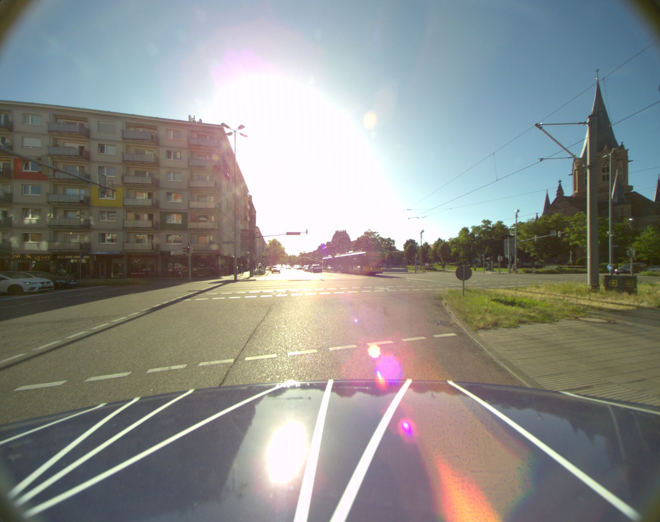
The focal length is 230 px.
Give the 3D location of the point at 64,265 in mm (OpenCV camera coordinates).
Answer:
(-33542, 239, 29179)

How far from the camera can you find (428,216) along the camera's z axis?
21458mm

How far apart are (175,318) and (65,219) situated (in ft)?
111

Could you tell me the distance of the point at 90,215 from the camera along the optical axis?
94.4ft

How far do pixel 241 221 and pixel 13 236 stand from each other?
29412mm

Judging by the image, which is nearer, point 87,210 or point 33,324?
point 33,324

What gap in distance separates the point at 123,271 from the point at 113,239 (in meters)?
4.86

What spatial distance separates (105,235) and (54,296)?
68.2 ft

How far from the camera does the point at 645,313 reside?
6.83 meters

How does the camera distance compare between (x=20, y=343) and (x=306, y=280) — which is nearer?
(x=20, y=343)

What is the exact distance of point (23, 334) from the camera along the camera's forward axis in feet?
20.2

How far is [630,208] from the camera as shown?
73582mm

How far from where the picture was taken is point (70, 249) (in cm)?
2757

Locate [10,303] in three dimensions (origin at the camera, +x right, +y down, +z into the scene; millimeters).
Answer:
(-15246, 1918, 11018)

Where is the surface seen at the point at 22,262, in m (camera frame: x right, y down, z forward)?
(-36.64, -0.09, 27.45)

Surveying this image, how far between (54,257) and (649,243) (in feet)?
341

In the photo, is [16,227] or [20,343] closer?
[20,343]

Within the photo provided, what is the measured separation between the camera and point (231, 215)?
38.0 meters

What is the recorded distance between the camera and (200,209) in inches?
1212

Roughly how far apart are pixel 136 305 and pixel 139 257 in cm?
2913

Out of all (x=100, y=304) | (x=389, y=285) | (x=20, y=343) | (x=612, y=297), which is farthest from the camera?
(x=389, y=285)

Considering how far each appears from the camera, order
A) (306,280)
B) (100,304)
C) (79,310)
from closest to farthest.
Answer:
(79,310), (100,304), (306,280)

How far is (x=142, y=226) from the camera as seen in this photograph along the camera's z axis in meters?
29.2
